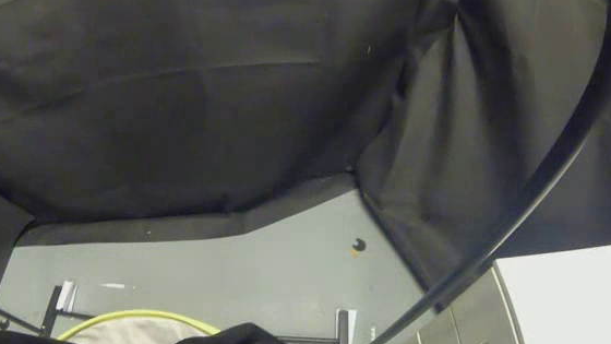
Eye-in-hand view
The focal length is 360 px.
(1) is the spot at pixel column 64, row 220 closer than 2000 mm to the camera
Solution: Yes.
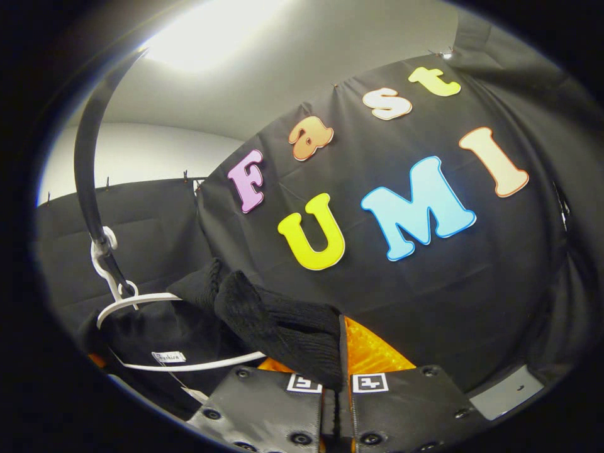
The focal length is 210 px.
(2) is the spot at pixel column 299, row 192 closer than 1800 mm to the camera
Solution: Yes.
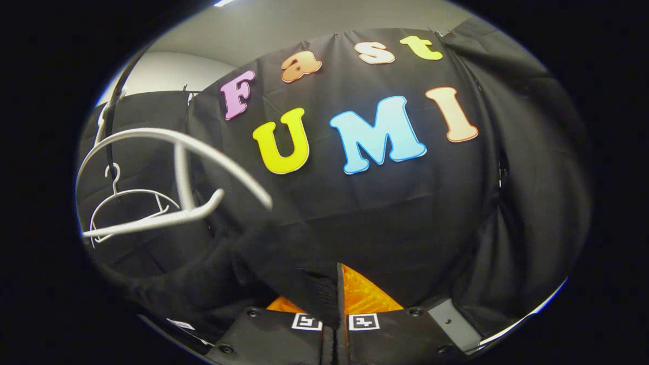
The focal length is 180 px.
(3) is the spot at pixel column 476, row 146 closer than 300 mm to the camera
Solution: No.
